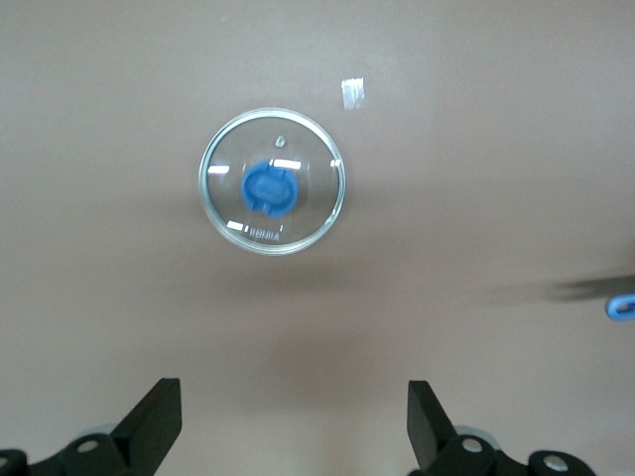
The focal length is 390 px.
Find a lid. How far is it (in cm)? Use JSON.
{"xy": [272, 168], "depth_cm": 41.3}
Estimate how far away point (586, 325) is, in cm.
54.4
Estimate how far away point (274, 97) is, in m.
0.44
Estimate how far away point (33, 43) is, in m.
0.41
